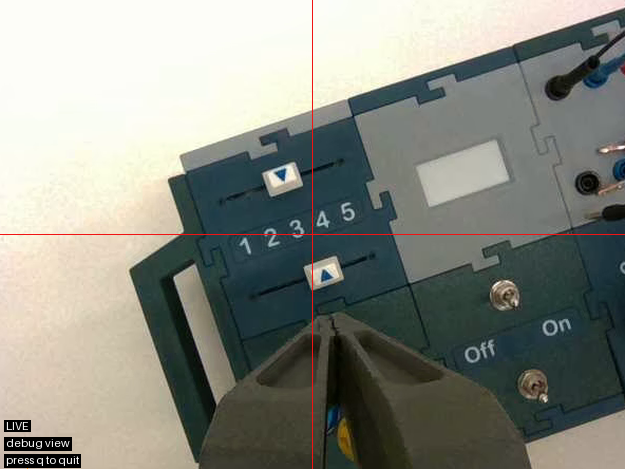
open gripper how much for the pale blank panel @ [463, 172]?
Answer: 26 mm
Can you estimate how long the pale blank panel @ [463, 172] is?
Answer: 49 mm
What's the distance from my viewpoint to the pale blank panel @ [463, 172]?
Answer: 262 mm
